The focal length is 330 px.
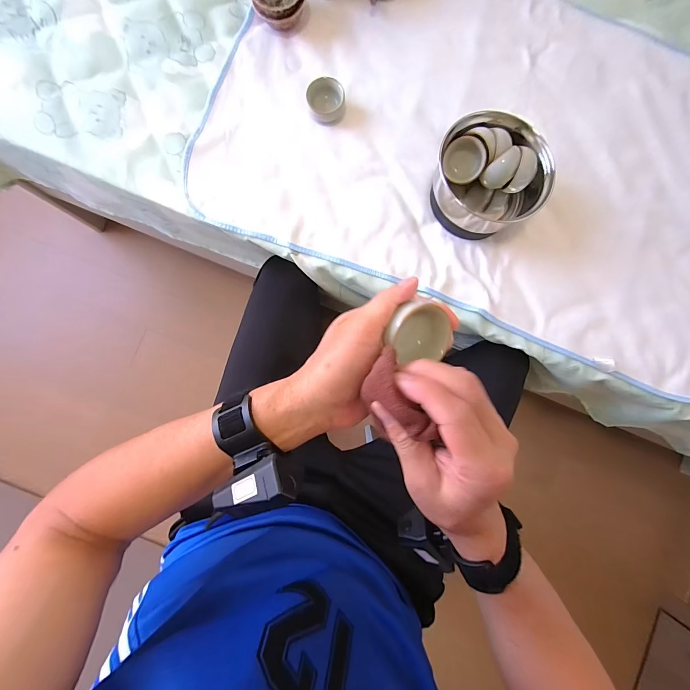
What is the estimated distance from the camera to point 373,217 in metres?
0.524

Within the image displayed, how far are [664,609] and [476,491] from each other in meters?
1.462

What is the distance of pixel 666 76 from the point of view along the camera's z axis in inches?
22.88

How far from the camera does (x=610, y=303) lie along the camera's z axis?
21.22 inches

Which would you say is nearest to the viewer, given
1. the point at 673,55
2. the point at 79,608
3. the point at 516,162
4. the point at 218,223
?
the point at 79,608

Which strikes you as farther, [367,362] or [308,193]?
[308,193]

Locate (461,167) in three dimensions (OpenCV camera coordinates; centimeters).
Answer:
(17.5, -26.6, 50.2)

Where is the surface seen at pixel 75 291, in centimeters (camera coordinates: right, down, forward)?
(-91.7, -18.2, 113.7)

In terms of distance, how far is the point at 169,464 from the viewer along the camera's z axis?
0.871ft

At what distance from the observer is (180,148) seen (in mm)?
525

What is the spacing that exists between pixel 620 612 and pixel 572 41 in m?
1.640

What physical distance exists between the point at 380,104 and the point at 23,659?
28.43 inches

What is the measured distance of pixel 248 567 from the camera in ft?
1.057

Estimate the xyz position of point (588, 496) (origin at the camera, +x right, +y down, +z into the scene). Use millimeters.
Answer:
(924, 577, 1270)

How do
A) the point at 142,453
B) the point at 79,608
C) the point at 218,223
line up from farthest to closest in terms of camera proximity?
1. the point at 218,223
2. the point at 142,453
3. the point at 79,608

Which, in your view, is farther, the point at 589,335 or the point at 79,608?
the point at 589,335

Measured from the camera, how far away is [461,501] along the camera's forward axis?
22.6cm

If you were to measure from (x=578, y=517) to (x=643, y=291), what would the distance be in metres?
1.129

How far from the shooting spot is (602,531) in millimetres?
1234

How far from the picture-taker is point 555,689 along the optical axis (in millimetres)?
274

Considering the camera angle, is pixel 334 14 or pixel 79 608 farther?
pixel 334 14

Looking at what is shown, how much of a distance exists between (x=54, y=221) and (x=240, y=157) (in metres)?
0.870

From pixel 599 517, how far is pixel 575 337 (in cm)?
112.4
